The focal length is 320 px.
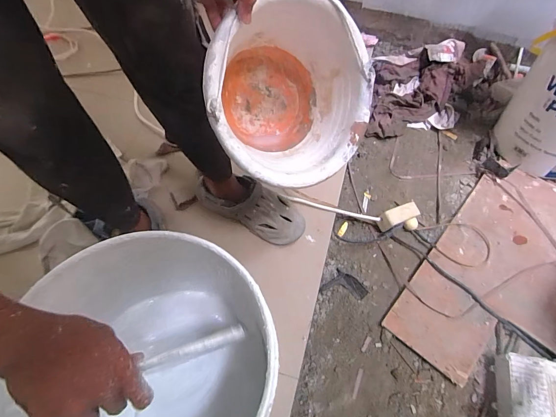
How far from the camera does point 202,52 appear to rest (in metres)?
0.555

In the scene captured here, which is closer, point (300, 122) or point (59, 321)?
point (59, 321)

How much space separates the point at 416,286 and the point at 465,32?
90.9 centimetres

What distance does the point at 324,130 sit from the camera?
1.839 feet

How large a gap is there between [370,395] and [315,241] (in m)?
0.348

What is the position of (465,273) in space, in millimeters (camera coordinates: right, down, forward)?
(463, 159, 762)

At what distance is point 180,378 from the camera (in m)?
0.519

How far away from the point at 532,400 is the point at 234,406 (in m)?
0.560

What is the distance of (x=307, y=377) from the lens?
65.6cm

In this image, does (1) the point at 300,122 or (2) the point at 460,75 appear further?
(2) the point at 460,75

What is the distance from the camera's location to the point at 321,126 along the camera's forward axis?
1.873 ft

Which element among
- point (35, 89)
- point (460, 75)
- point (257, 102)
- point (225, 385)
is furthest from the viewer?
point (460, 75)

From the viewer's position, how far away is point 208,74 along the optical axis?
0.401 m

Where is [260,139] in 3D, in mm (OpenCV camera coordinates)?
(-31, -129, 603)

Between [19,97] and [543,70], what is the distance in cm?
111.9

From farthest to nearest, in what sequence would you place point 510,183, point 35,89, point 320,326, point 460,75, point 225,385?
1. point 460,75
2. point 510,183
3. point 320,326
4. point 225,385
5. point 35,89

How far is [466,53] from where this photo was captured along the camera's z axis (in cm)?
111.7

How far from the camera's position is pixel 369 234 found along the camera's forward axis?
2.752 ft

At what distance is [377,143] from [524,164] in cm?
43.2

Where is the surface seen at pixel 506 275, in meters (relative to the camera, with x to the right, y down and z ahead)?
(0.572, 0.166, 0.768)

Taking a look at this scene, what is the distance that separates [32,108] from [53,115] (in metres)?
0.036

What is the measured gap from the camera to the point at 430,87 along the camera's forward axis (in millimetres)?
1030

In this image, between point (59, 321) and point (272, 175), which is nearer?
point (59, 321)
